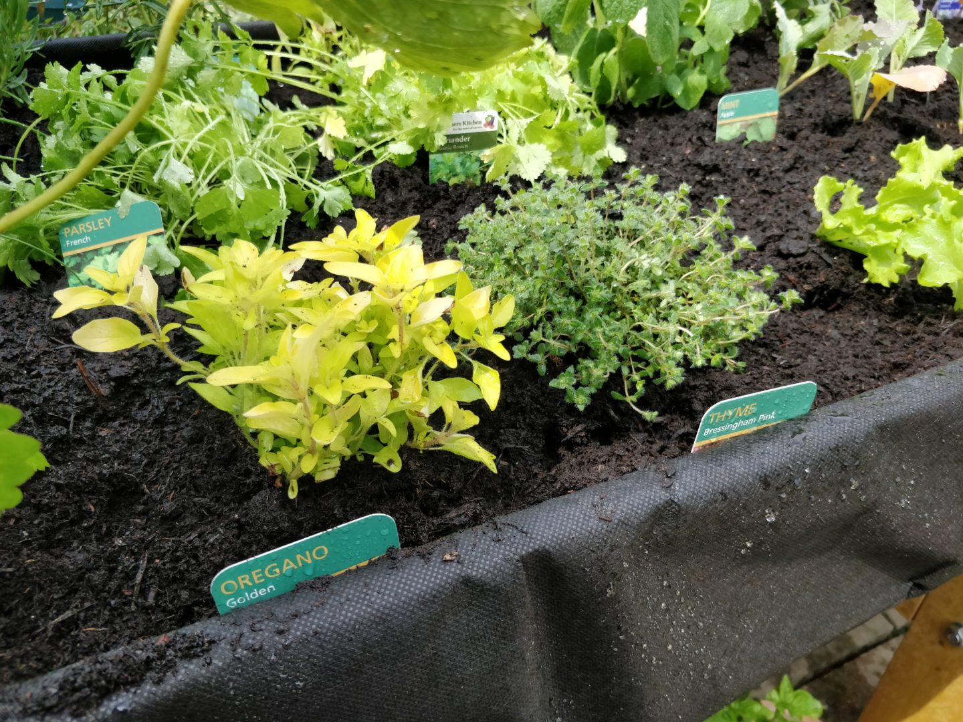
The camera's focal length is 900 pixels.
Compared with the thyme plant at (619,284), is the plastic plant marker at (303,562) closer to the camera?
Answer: yes
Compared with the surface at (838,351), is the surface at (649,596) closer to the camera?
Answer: yes
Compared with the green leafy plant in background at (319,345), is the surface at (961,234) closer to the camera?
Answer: no
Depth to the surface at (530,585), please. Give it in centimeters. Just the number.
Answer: 33.6
